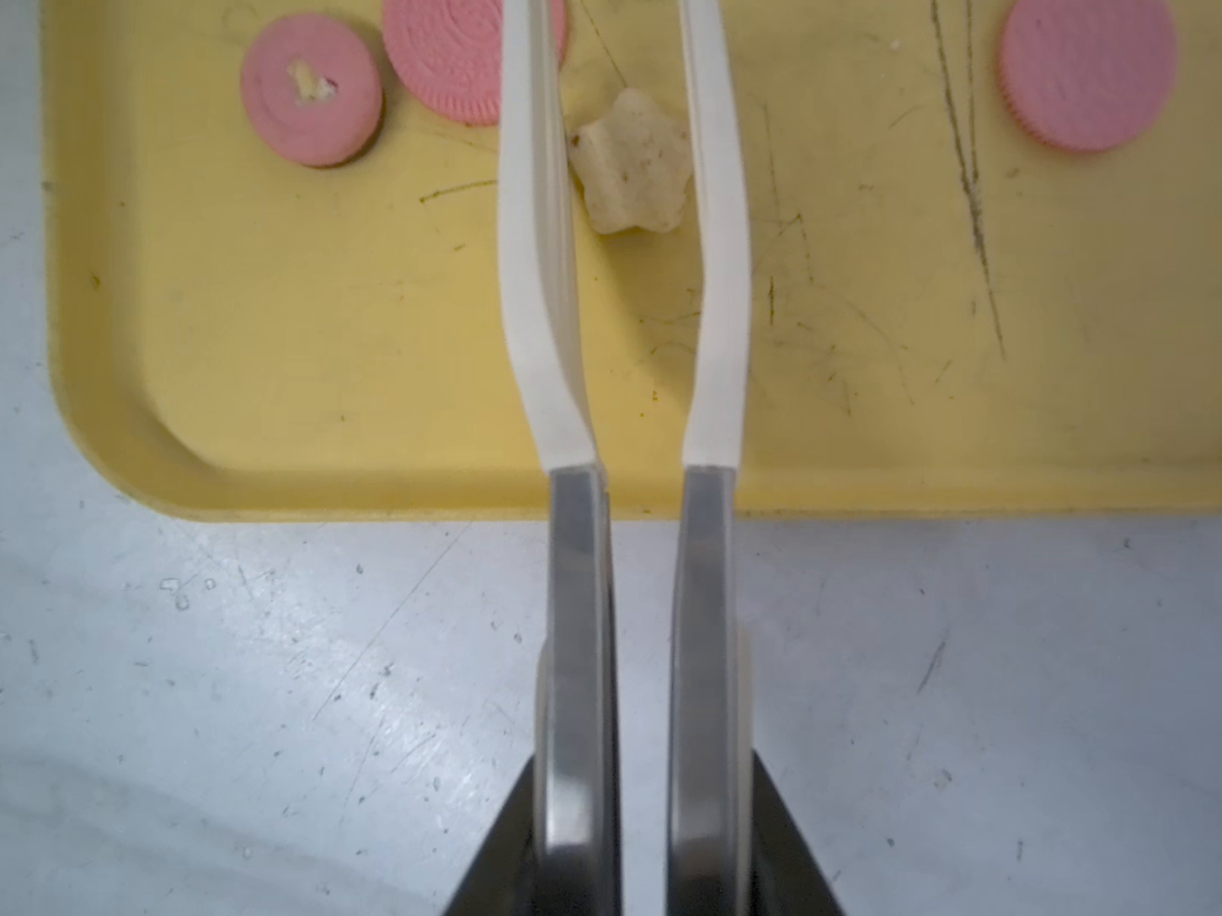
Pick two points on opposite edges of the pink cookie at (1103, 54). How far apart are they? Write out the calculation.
True span ≈ 4.4 cm
Endpoints: (1000, 54), (1176, 54)
Span in pixels = 1176 - 1000 = 176 px
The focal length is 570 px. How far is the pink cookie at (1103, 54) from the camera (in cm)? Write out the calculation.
Distance = focal length · true span / span in pixels = 570 · 4.4 / 176 = 14.2 cm
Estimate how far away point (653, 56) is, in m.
0.137
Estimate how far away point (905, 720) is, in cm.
14.5
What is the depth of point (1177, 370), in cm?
14.4
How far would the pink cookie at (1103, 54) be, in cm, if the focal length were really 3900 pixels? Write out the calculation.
Distance = focal length · true span / span in pixels = 3900 · 4.4 / 176 = 97.5 cm
